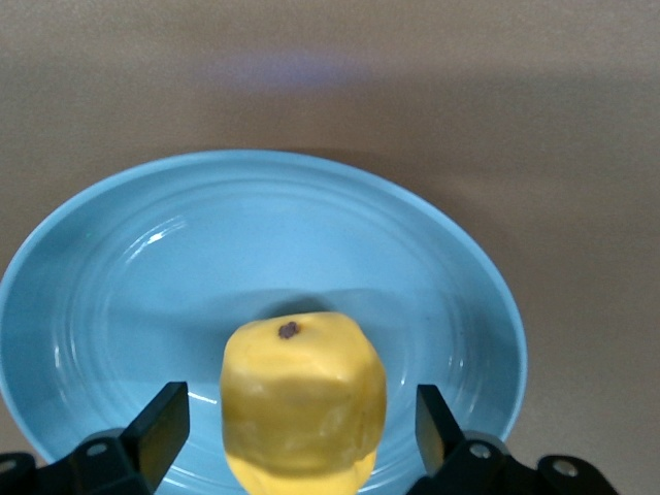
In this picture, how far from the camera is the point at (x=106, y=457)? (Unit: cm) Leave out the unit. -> 10.3
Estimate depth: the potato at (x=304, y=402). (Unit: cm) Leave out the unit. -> 12.1
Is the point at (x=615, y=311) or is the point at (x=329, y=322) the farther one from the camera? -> point at (x=615, y=311)
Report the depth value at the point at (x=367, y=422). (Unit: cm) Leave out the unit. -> 13.1
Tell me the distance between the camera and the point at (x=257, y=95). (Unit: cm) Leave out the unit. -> 12.7
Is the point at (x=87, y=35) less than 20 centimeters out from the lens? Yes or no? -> Yes.
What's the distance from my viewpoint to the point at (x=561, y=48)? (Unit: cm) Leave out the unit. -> 12.1
